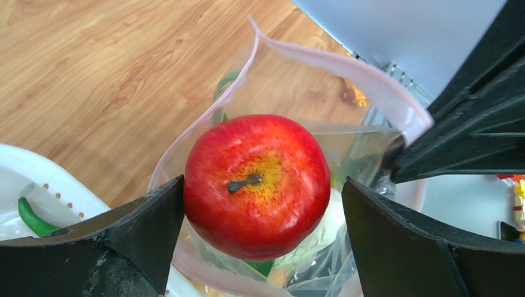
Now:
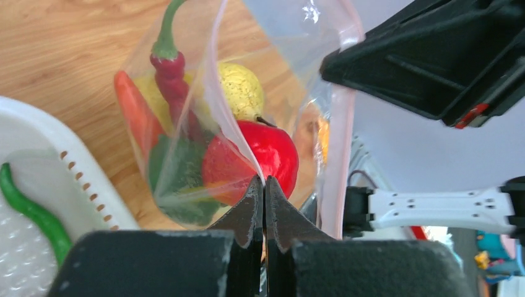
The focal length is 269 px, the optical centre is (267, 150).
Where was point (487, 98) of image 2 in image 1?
moved
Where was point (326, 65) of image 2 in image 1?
moved
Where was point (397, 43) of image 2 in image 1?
moved
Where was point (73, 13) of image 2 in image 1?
[35, 17]
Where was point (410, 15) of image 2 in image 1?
moved
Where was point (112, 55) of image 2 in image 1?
[91, 53]
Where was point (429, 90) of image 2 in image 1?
moved
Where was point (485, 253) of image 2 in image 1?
out of view
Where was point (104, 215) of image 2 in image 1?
hidden
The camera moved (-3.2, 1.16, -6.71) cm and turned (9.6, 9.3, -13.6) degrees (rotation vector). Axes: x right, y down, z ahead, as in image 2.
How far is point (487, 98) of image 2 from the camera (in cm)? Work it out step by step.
In image 1: it moved, so can't triangulate
Depth by eye: about 14.6 cm
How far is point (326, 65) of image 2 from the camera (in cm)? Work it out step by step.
In image 1: it moved, so can't triangulate
Depth by eye: about 15.5 cm
